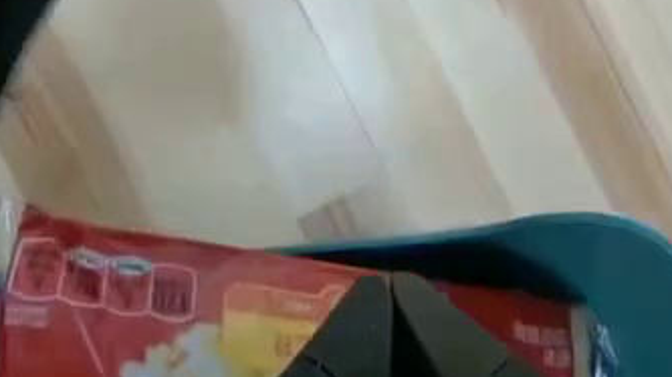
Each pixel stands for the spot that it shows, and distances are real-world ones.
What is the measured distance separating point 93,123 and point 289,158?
2.62 inches

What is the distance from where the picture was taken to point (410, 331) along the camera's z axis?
82mm

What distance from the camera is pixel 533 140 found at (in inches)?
9.62

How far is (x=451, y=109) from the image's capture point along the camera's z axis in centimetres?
24.0

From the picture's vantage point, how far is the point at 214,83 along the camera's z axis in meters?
0.225

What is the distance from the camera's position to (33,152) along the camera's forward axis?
0.686 ft

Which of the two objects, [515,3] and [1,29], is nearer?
[1,29]

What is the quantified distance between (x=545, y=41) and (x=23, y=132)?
19.2 centimetres

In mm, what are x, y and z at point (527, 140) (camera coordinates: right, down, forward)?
(71, -18, 244)

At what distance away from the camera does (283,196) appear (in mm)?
223

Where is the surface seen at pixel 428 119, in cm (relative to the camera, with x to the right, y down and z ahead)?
(3.3, -2.5, 23.8)

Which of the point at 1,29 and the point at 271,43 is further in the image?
the point at 271,43

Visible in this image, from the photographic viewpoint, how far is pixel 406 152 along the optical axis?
9.23 inches

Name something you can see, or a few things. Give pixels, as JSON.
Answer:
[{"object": "top bag", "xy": [172, 353]}]

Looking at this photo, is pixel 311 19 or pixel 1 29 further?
pixel 311 19

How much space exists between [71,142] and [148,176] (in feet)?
0.090

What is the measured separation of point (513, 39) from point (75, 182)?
167 millimetres

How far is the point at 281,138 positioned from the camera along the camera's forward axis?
22.6 centimetres
